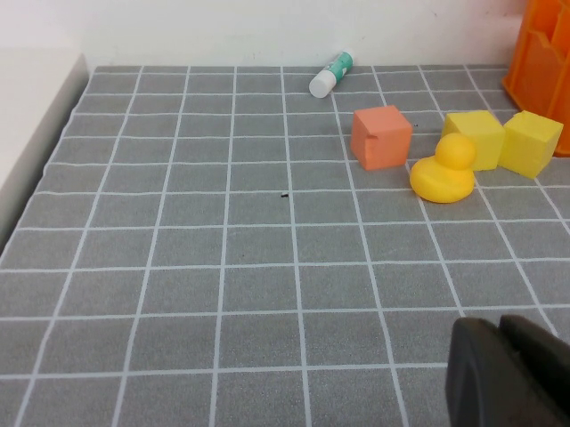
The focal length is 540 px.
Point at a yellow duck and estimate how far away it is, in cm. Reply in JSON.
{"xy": [442, 178], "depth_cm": 40.1}
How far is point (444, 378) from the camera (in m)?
0.30
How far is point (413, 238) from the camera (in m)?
0.38
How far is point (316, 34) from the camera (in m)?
0.57
